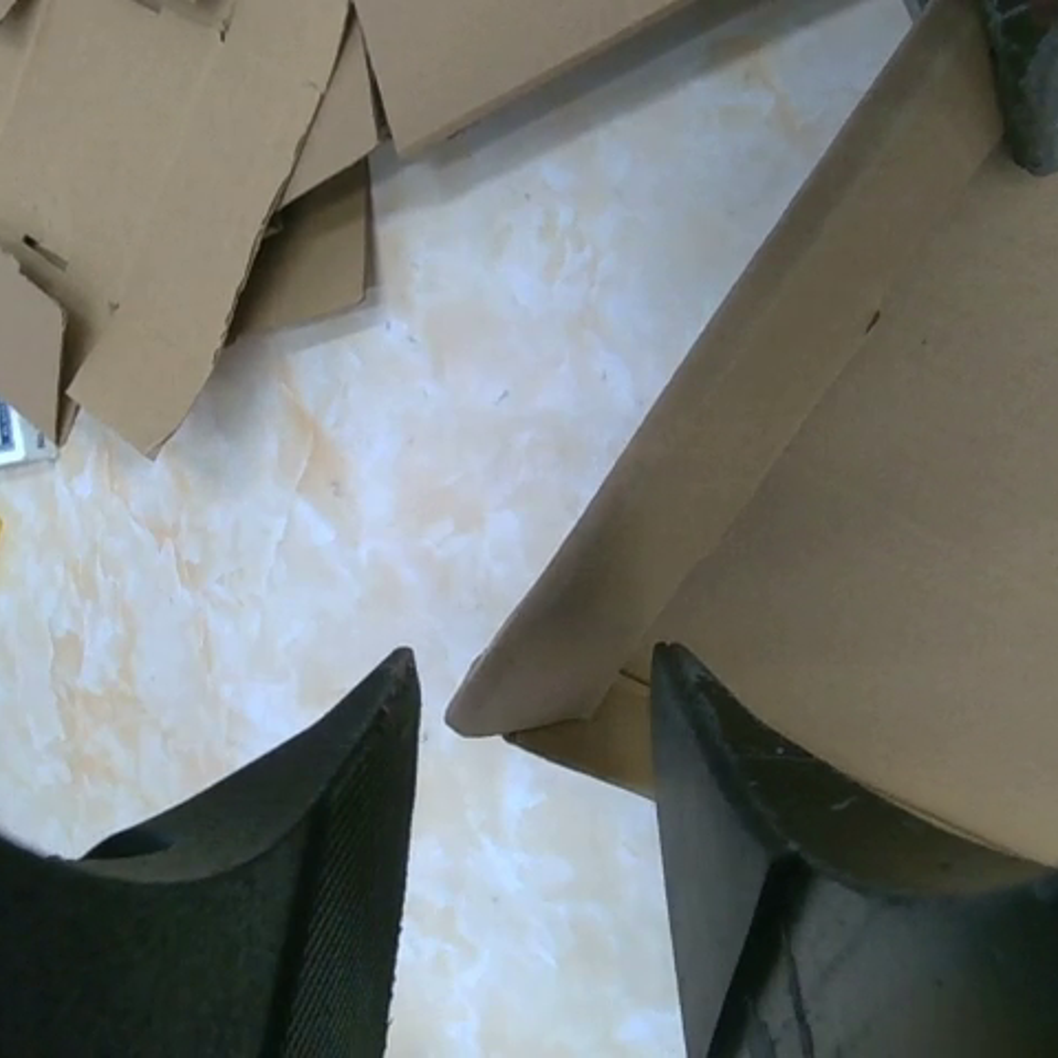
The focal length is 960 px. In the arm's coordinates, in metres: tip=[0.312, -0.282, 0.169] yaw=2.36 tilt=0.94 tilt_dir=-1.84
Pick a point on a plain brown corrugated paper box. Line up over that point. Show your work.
Plain brown corrugated paper box: pixel (1028, 505)
Going straight down, the gripper lands at: (567, 644)
Error right in the picture ≈ 0.061 m
Error up in the picture ≈ 0.022 m
Picture right, in the arm's axes = (cos(yaw), sin(yaw)) = (cos(2.36), sin(2.36)) = (-0.710, 0.704)
Picture up, in the arm's axes = (-sin(yaw), cos(yaw)) = (-0.704, -0.710)
Move = error right * picture right + error up * picture up = 0.061 * (-0.710, 0.704) + 0.022 * (-0.704, -0.710) = (-0.059, 0.027) m
New position = tip + move = (0.312, -0.282) + (-0.059, 0.027) = (0.253, -0.255) m
Length of the move = sqrt((-0.059)^2 + 0.027^2) = 0.065 m
Lined up already (within 0.02 m)? 0.065 >= 0.02, so no
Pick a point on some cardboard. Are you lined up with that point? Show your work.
Cardboard: pixel (463, 54)
Going straight down, the gripper lands at: (567, 644)
Error right in the picture ≈ -0.102 m
Error up in the picture ≈ 0.150 m
Picture right, in the arm's axes = (cos(yaw), sin(yaw)) = (cos(2.36), sin(2.36)) = (-0.710, 0.704)
Picture up, in the arm's axes = (-sin(yaw), cos(yaw)) = (-0.704, -0.710)
Move = error right * picture right + error up * picture up = -0.102 * (-0.710, 0.704) + 0.150 * (-0.704, -0.710) = (-0.033, -0.178) m
New position = tip + move = (0.312, -0.282) + (-0.033, -0.178) = (0.279, -0.460) m
Length of the move = sqrt((-0.033)^2 + (-0.178)^2) = 0.181 m
Lined up (within 0.02 m)? 0.181 >= 0.02, so no
